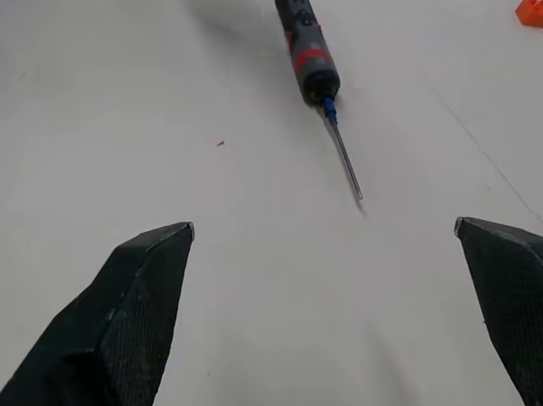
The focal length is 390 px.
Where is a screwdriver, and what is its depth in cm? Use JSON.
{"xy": [315, 67], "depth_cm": 31.6}
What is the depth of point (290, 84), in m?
0.337
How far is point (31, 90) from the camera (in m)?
0.282
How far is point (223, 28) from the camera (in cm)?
36.2
